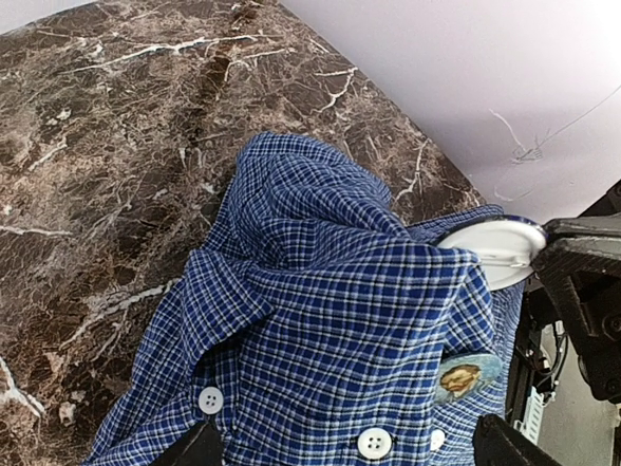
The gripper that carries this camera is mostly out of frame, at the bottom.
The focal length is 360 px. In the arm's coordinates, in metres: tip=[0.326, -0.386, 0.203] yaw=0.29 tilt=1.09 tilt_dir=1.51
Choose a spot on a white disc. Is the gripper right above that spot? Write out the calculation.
White disc: at (494, 246)
Going straight down, the gripper lands at: (259, 447)
Offset right in the image ≈ 0.033 m
Offset up in the image ≈ 0.055 m
Image right, in the arm's axes = (cos(yaw), sin(yaw)) = (cos(0.29), sin(0.29)) = (0.958, 0.286)
Image up, in the arm's axes = (-sin(yaw), cos(yaw)) = (-0.286, 0.958)
Move = offset right * image right + offset up * image up = 0.033 * (0.958, 0.286) + 0.055 * (-0.286, 0.958) = (0.016, 0.062) m
New position = tip + move = (0.326, -0.386) + (0.016, 0.062) = (0.342, -0.324) m
Length of the move = sqrt(0.016^2 + 0.062^2) = 0.064 m
Lined up (within 0.02 m)? 0.064 >= 0.02, so no
